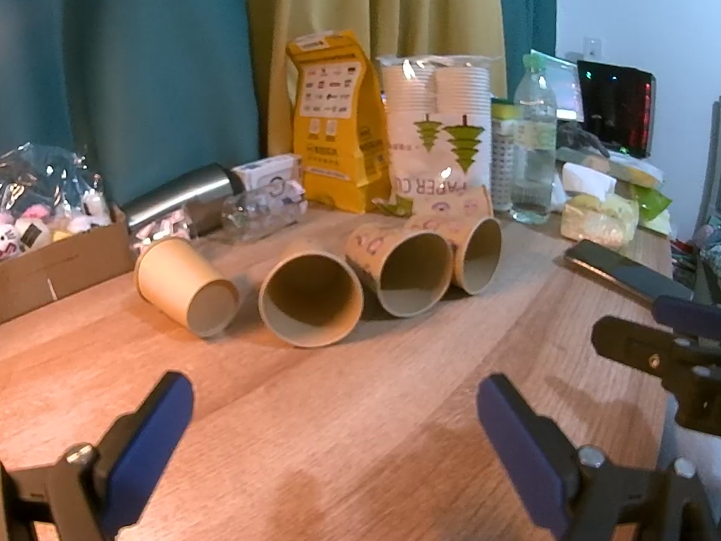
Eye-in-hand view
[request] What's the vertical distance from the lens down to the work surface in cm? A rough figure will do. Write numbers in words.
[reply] eighteen centimetres
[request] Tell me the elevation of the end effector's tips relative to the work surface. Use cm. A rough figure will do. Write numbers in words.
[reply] eight centimetres
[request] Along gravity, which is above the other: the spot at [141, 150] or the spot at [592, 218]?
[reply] the spot at [141, 150]
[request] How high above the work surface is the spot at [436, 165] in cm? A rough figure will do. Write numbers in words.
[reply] eight centimetres
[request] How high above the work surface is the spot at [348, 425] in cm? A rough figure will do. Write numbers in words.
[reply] zero centimetres
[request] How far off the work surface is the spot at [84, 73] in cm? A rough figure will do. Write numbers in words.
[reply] twenty-five centimetres
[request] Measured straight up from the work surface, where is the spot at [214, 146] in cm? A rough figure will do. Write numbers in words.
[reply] eleven centimetres
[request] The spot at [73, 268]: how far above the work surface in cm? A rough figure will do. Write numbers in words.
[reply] three centimetres
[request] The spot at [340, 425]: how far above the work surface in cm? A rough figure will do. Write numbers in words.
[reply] zero centimetres
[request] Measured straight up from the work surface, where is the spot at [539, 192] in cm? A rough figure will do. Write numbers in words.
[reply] five centimetres
